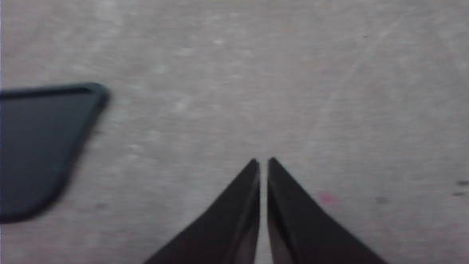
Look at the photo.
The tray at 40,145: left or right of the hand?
Left.

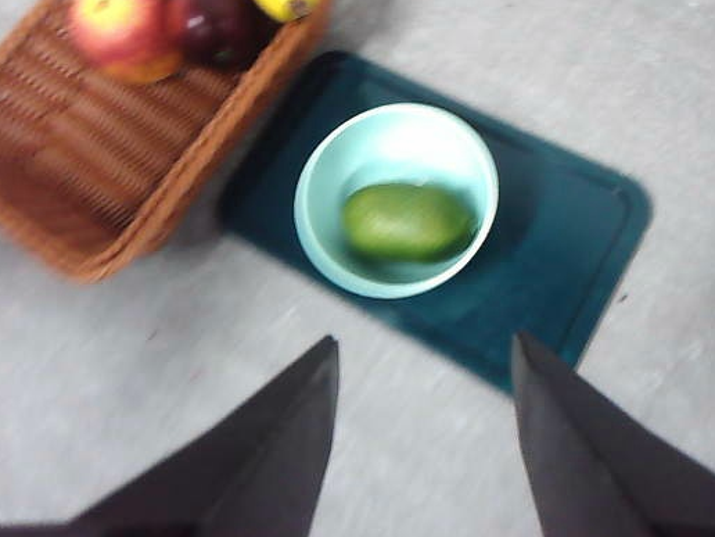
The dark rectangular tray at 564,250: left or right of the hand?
Right.

